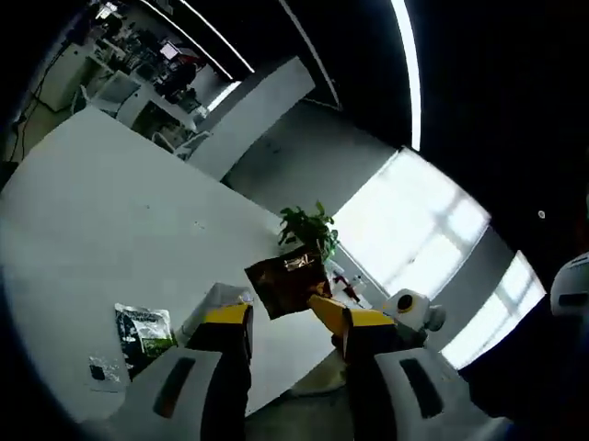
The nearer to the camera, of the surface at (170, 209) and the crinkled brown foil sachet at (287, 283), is the crinkled brown foil sachet at (287, 283).
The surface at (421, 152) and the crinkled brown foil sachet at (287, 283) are 3149 mm apart.
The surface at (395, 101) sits 2158 mm from the camera.
